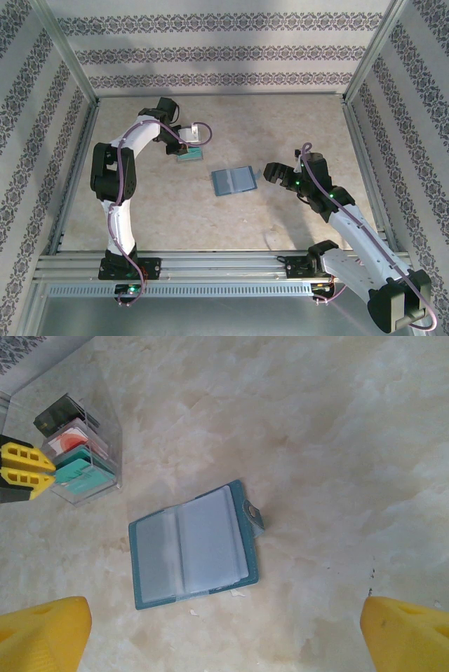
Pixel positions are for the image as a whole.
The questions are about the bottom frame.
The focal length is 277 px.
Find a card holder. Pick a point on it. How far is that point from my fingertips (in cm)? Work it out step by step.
Where the fingertips would meet: at (226, 611), depth ≈ 9.3 cm
Card holder: at (189, 546), depth ≈ 28.7 cm
Forward = object depth − fingertip depth = 28.7 − 9.3 = 19.4 cm
Right of the fingertips ≈ -3.7 cm
Down from the fingertips ≈ 0.6 cm
Straight-line distance = √(forward² + right² + down²) = √(19.4² + (-3.7)² + 0.6²) = 19.8 cm
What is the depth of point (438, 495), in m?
0.195
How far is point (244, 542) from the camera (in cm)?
25.7
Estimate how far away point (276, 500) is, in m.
0.259
